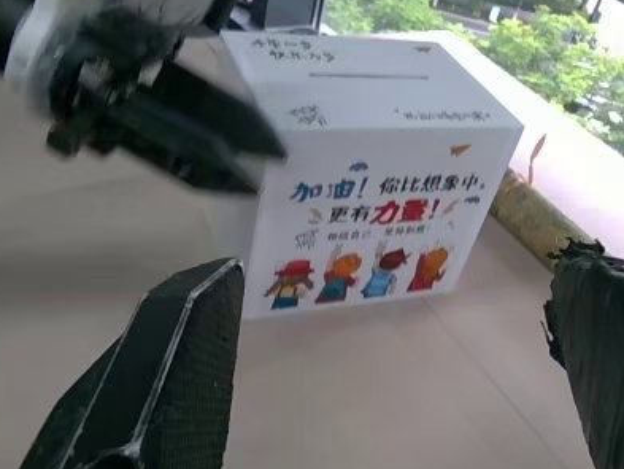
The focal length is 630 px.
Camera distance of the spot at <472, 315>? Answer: Approximately 19 in.
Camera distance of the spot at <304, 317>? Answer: Approximately 17 in.
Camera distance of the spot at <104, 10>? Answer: Approximately 10 in.
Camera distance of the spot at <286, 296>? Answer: Approximately 17 in.
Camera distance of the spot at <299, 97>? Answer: Approximately 15 in.
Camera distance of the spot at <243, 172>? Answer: Approximately 13 in.
